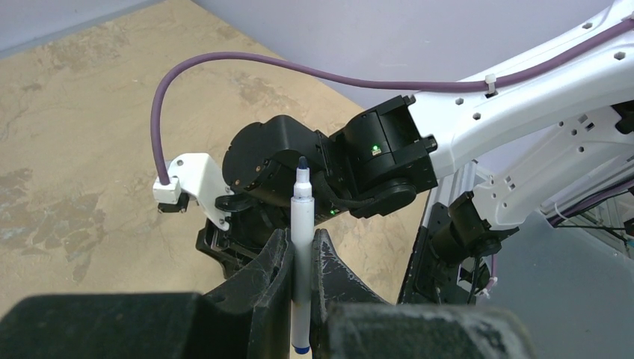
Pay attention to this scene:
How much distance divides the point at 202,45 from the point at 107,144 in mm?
310

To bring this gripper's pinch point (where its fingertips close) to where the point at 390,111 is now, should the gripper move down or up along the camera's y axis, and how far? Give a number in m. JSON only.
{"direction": "up", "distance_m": 0.082}

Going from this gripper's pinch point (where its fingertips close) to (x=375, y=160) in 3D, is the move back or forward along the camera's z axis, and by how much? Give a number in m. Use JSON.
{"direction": "forward", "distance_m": 0.105}

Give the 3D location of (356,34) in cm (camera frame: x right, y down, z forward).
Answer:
(7.3, -31.4, 67.6)

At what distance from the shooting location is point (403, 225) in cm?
57.7

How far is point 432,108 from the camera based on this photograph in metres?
0.25

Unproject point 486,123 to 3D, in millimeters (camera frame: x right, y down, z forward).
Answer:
(121, -43, 235)

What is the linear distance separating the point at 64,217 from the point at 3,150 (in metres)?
0.13

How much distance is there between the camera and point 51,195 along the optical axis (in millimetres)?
398

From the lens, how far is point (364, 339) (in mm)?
32

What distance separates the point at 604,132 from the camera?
28.9 cm

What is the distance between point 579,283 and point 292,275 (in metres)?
0.78

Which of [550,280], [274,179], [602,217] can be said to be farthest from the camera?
[602,217]

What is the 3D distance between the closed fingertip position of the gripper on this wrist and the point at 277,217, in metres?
0.14

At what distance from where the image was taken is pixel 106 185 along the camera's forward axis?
1.410ft

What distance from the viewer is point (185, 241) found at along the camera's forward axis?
1.393 feet

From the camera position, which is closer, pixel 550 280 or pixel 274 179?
pixel 274 179

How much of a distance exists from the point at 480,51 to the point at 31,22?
30.42 inches

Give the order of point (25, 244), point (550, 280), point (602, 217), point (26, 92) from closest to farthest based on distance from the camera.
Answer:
1. point (25, 244)
2. point (26, 92)
3. point (550, 280)
4. point (602, 217)

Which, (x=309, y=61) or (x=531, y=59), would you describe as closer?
(x=531, y=59)

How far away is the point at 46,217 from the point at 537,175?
1.891 ft

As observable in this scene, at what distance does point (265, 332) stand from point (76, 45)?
69.0cm

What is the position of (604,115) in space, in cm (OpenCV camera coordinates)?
(25.5, -6.1, 28.7)

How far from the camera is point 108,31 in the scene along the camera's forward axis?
1.941 ft

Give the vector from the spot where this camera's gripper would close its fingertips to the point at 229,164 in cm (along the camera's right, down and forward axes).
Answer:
(-6.4, -3.8, 10.0)

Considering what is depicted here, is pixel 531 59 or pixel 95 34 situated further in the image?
pixel 95 34

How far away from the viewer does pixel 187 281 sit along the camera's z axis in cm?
39.8
